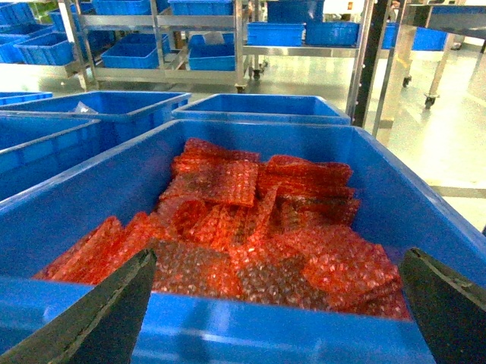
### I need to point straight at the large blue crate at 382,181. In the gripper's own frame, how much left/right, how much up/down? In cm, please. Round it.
To line the gripper up with the large blue crate at 382,181 in its own frame, it should move 15 centimetres to the right and 11 centimetres down.

